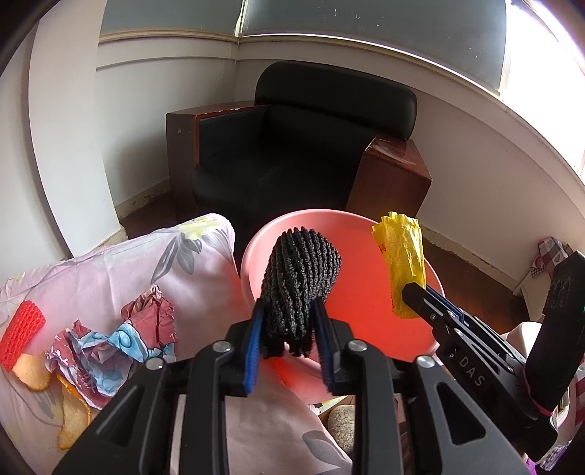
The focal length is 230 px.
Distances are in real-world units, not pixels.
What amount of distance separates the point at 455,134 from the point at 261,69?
120.5 cm

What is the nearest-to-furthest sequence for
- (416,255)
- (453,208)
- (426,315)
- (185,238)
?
(426,315)
(416,255)
(185,238)
(453,208)

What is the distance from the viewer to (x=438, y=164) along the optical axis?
3.154 feet

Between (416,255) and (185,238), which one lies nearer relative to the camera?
(416,255)

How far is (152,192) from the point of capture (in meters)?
1.10

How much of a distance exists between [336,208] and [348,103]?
597mm

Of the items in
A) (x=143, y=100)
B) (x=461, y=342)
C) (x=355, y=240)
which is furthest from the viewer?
(x=143, y=100)

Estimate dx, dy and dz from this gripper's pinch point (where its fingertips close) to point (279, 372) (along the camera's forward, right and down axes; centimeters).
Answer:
(3.0, -0.9, 6.5)

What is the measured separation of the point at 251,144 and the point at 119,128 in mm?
686

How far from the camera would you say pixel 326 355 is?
0.07m

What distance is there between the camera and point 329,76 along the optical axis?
838 millimetres

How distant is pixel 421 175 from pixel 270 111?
0.83 meters

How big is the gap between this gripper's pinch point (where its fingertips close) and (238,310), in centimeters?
8.5

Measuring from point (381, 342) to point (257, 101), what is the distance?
3.878ft

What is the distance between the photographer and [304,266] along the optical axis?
0.397 feet

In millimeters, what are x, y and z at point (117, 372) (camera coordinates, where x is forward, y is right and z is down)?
(119, -139, 100)

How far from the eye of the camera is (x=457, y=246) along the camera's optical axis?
114.9 centimetres

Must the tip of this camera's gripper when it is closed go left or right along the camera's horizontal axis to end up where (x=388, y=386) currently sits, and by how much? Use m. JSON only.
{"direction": "right", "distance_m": 0.029}

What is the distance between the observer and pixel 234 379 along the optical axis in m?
0.06

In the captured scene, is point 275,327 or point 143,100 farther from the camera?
point 143,100

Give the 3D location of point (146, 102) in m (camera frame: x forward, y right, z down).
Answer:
(0.782, -0.732, -0.738)

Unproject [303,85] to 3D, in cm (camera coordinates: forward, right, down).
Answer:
(88.8, 6.2, -79.2)

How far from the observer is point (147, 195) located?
42.55 inches

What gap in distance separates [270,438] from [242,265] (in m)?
0.15

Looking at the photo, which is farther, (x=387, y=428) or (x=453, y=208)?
(x=453, y=208)

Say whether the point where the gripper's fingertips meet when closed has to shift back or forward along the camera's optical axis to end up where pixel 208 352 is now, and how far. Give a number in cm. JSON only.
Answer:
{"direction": "back", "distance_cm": 6.0}

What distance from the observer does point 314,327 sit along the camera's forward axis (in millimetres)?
98
